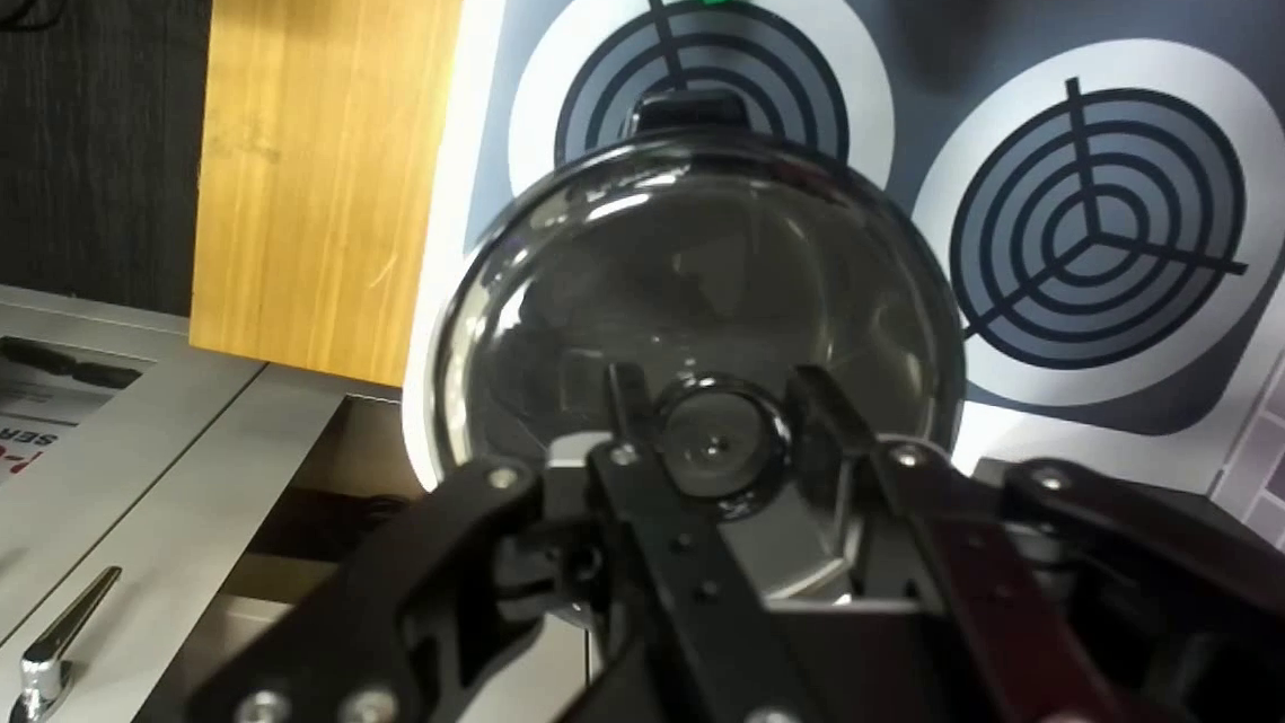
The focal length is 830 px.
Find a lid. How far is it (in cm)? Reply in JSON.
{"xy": [704, 256], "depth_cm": 18.8}
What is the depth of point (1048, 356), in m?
0.286
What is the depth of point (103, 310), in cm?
113.8
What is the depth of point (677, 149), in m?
0.188
